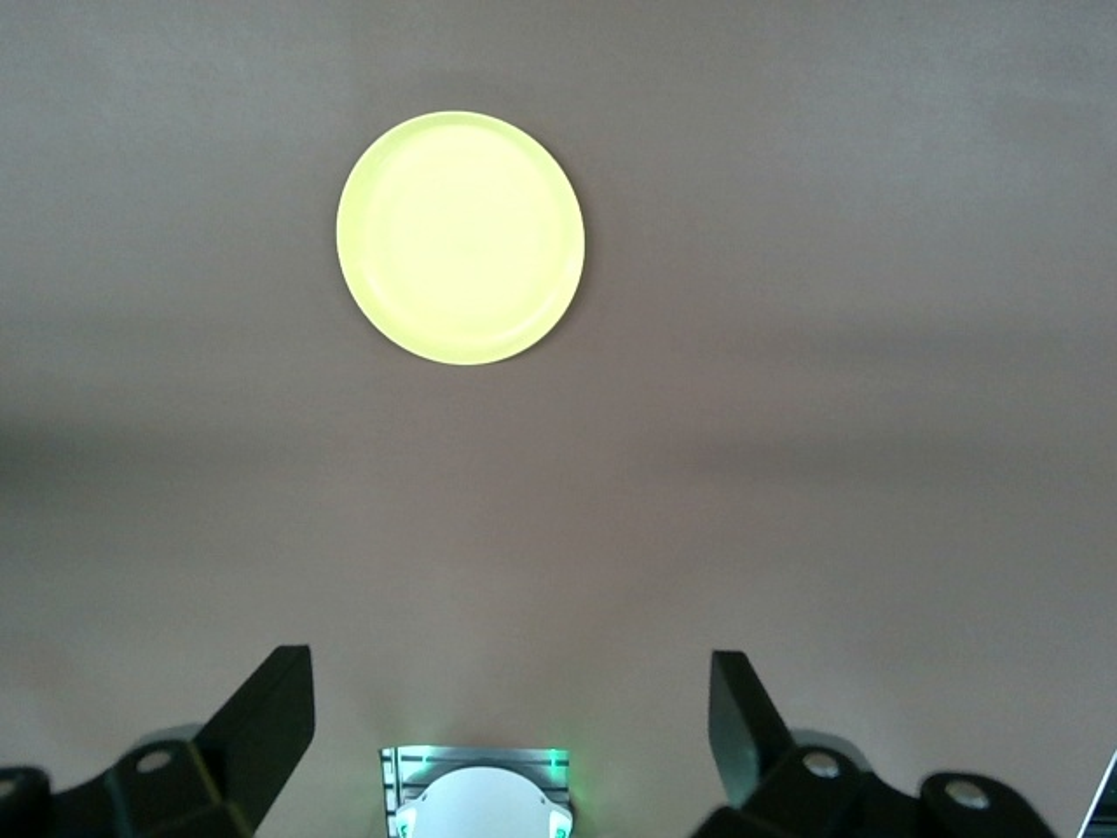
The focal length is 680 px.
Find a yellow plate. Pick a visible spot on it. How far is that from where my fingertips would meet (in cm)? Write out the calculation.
Where the fingertips would meet: pixel (518, 667), depth ≈ 16.4 cm
Yellow plate: pixel (459, 217), depth ≈ 51.1 cm
Ahead = object depth - fingertip depth = 51.1 - 16.4 = 34.7 cm
Right of the fingertips ≈ -6.7 cm
Down from the fingertips ≈ -21.4 cm
Distance = √(ahead² + right² + down²) = √(34.7² + (-6.7)² + (-21.4)²) = 41.3 cm
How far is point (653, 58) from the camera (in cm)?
47.7
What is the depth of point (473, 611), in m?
0.638
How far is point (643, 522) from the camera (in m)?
0.605
